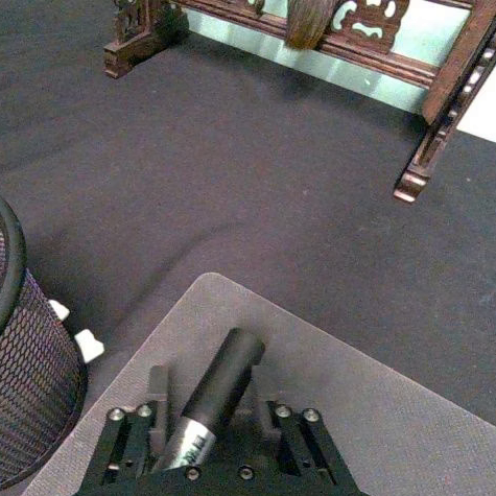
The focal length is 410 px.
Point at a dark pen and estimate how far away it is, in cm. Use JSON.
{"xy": [220, 387], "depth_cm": 17.3}
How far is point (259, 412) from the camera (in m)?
0.14
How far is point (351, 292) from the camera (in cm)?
22.0
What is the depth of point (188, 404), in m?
0.17
